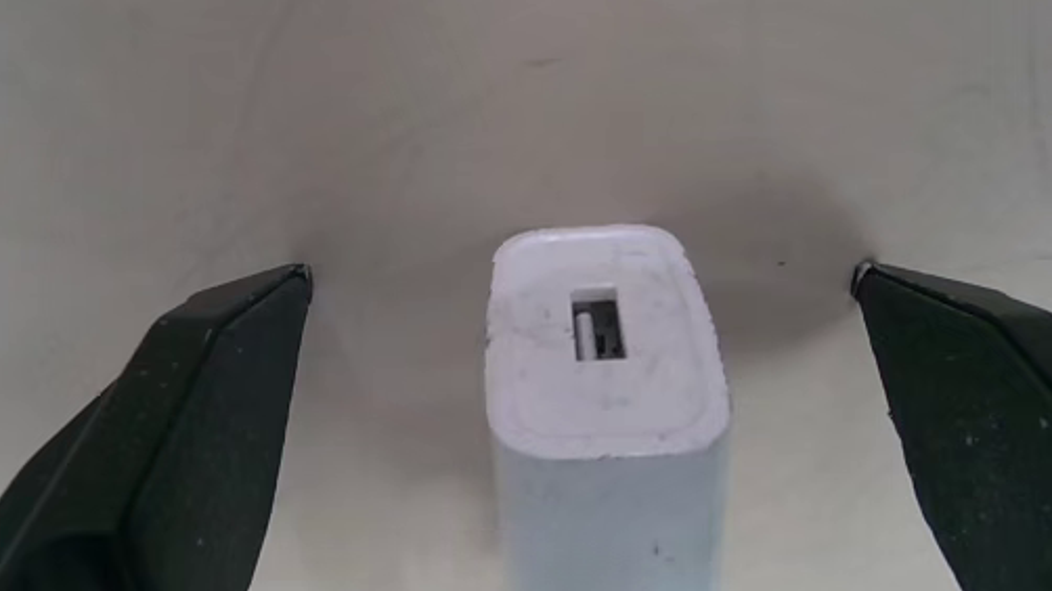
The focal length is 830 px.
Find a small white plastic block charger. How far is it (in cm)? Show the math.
Position in the image: (602, 363)
Opposite edges: (496, 480), (723, 476)
Size in pixels = √((723 - 496)² + (480 - 476)²) = 227 px
Actual size ≈ 2.1 cm
Distance from the camera = focal length × actual size / size in pixels = 830 × 2.1 / 227 = 7.7 cm
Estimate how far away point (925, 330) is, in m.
0.085
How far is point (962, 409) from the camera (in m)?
0.079
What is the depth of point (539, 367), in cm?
8.1
